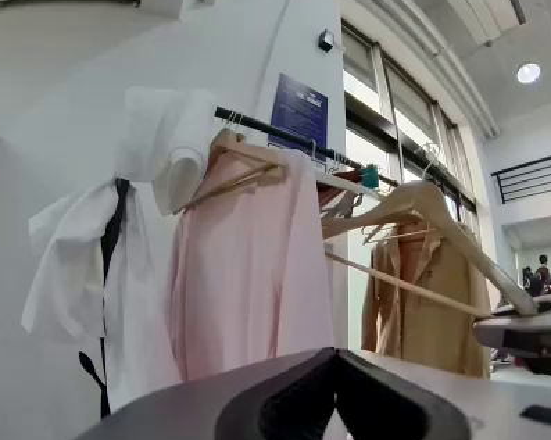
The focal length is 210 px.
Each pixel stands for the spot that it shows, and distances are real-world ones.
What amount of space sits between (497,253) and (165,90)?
4.386 metres

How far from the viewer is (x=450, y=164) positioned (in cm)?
260.8

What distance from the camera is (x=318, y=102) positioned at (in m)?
1.078

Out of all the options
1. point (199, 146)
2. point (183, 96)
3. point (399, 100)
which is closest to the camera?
point (199, 146)

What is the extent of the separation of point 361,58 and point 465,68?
2.114 meters

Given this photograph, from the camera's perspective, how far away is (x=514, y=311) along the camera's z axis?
0.340 feet

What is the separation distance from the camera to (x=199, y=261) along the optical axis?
445mm

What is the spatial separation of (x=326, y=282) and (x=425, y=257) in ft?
1.853

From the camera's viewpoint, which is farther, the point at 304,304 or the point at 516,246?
the point at 516,246

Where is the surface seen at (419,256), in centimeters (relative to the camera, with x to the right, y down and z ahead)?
(50.2, 12.1, 61.3)

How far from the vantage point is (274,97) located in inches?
38.26

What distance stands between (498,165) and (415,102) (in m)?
2.404

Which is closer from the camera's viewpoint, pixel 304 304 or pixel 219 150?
pixel 304 304

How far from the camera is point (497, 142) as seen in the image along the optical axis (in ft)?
9.258

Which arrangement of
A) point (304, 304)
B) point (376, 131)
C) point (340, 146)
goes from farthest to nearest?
1. point (376, 131)
2. point (340, 146)
3. point (304, 304)

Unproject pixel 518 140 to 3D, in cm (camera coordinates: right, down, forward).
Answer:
(474.6, -190.1, 240.1)

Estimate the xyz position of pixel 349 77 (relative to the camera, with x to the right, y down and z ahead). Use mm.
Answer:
(743, -1672, 2101)

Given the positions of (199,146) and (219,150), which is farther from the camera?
(219,150)

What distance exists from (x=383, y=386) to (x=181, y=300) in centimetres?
48.9

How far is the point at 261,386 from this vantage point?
66 millimetres

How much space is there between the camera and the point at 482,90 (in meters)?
2.507

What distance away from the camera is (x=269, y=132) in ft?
1.780

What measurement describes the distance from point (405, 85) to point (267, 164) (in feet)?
12.678
